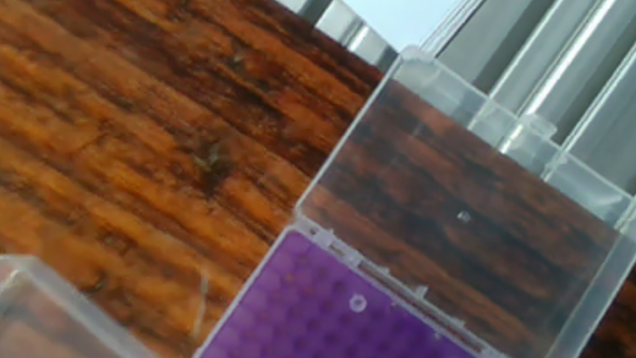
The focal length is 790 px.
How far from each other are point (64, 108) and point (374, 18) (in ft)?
0.459

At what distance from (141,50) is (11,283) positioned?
0.379 ft

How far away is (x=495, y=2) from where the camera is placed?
345 millimetres

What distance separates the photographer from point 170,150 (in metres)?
0.345

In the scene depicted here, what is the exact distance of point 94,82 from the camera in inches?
13.48

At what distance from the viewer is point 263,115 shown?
1.134 feet

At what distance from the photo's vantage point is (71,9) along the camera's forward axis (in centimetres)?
34.0

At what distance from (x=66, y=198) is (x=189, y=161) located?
0.184 feet

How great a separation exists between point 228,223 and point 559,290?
0.147m

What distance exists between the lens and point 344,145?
345mm

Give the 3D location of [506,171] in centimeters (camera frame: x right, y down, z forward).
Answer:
(8.2, -0.3, 34.8)

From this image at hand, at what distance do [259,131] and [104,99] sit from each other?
0.225 feet

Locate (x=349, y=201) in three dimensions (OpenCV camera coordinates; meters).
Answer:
(0.014, 0.010, 0.347)

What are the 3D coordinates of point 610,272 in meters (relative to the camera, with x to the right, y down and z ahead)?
(0.126, 0.040, 0.349)

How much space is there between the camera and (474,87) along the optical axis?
13.63 inches

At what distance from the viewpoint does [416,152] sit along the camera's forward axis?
346 mm

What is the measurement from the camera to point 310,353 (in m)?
0.305
